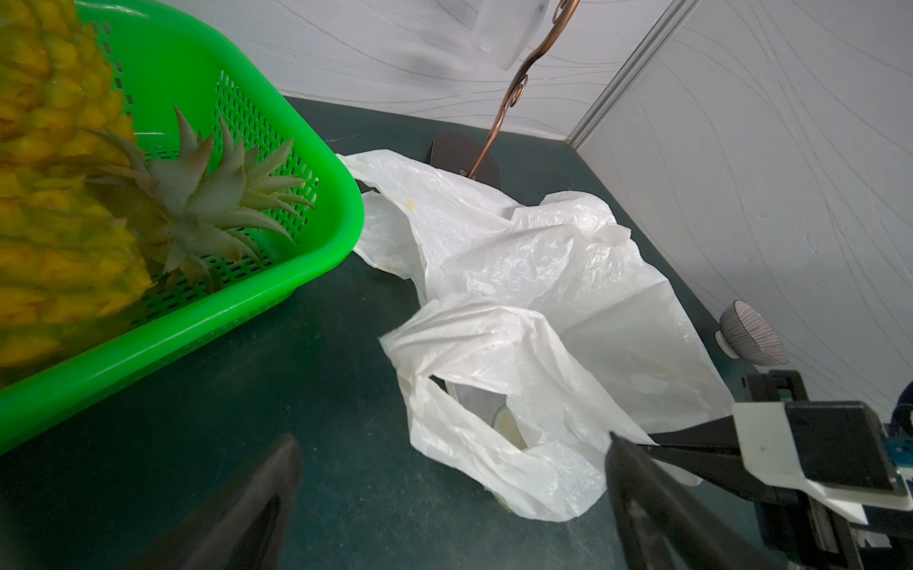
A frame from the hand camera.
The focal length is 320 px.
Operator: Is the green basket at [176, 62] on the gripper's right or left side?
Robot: left
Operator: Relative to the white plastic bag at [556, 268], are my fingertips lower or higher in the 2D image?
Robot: lower
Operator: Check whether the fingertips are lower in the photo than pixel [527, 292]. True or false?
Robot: true
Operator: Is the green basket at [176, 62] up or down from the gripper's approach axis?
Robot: up
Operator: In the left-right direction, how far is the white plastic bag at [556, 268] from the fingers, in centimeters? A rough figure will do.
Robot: 10 right
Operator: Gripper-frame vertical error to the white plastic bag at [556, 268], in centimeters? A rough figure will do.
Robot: 5 down
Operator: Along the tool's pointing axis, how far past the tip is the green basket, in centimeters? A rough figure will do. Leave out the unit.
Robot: 24
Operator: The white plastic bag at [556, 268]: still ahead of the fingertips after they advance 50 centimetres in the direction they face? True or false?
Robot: false
